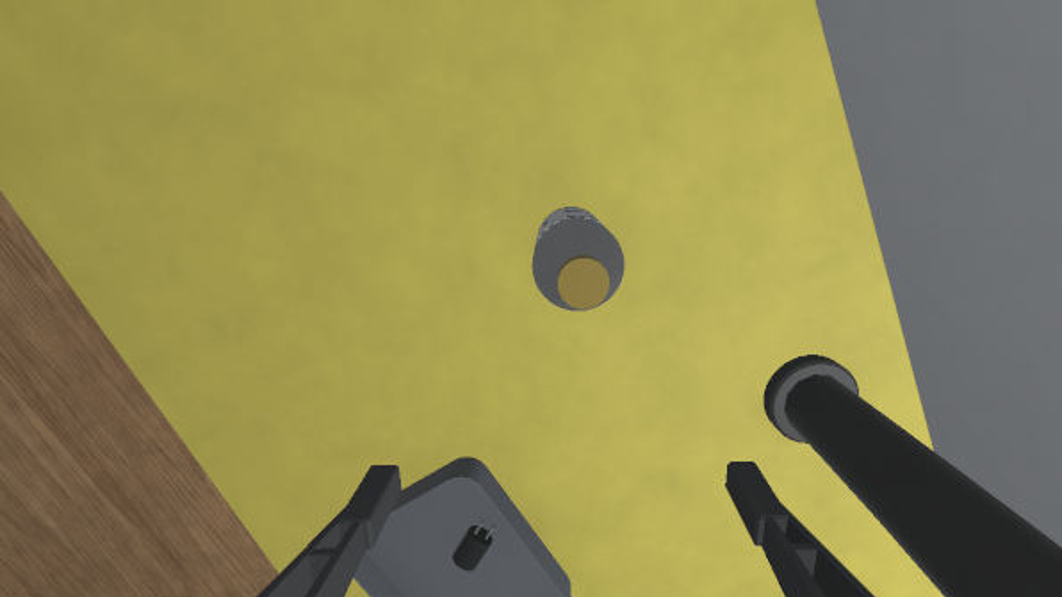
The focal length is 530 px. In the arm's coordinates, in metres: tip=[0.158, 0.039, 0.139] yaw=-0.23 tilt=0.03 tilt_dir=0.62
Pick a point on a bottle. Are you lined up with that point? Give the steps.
Bottle: at (580, 271)
Going straight down, the gripper lands at: (555, 282)
Offset right in the image ≈ 0.015 m
Offset up in the image ≈ 0.012 m
Image right, in the arm's axes = (cos(yaw), sin(yaw)) = (cos(-0.23), sin(-0.23)) = (0.974, -0.228)
Image up, in the arm's axes = (-sin(yaw), cos(yaw)) = (0.228, 0.974)
Move = offset right * image right + offset up * image up = 0.015 * (0.974, -0.228) + 0.012 * (0.228, 0.974) = (0.017, 0.008) m
Target = tip + move = (0.158, 0.039) + (0.017, 0.008) = (0.175, 0.047) m
Length of the move = sqrt(0.017^2 + 0.008^2) = 0.019 m
Lined up (within 0.02 m)? 0.019 < 0.02, so yes
